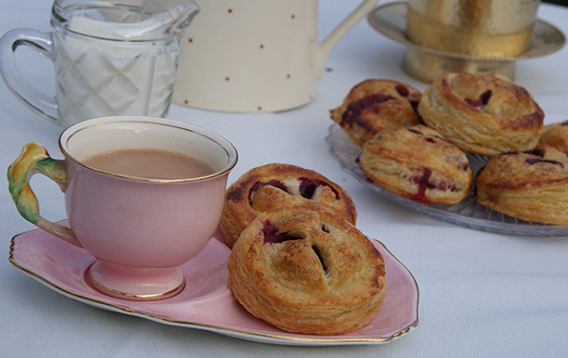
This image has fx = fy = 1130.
Operator: larger object among the white cream in jug and the teacup foot?
Robot: The white cream in jug is the bigger object.
Operator: Please work out how wide the pink teacup @ (131, 203) is.
Robot: 3.9in, roughly.
Operator: Figure out the length of the gold rim on teacup @ (150, 121).
Robot: 3.3in.
Operator: how wide would u say the floral teacup handle @ (25, 192) is
Robot: Somewhere near 1.0in.
Operator: Width of the blackberry puff pastry pie @ (307, 272) please.
Robot: About 2.8in.
Operator: How far does the teacup foot @ (135, 280) sit from the blackberry puff pastry pie @ (307, 272)?
Robot: My estimate is 3.2in.
